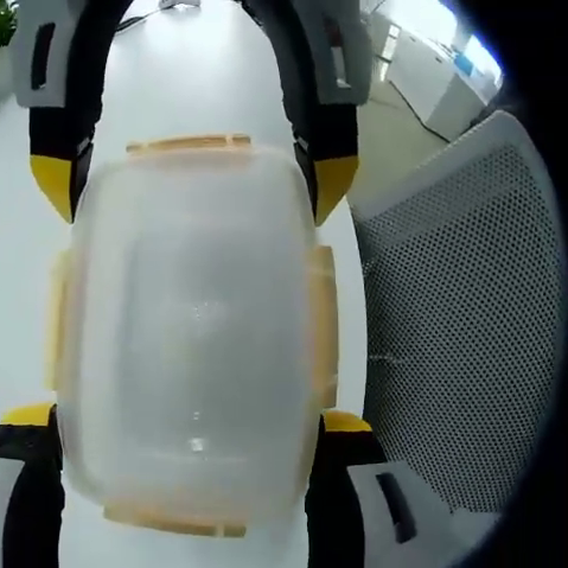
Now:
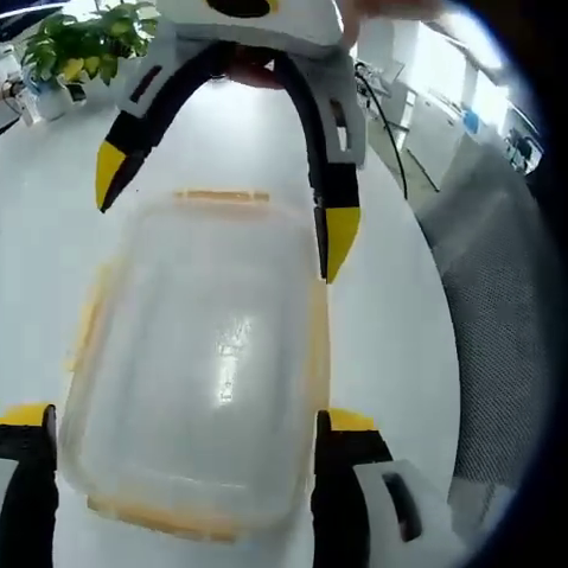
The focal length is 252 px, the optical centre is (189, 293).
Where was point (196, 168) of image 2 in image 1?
[26, 201]
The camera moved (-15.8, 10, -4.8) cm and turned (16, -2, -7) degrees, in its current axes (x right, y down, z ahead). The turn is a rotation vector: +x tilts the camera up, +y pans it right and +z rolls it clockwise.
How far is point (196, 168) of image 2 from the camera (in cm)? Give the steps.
In image 1: (26, 201)
Lens distortion: too large to triangulate
Depth by eye ≈ 28.0 cm
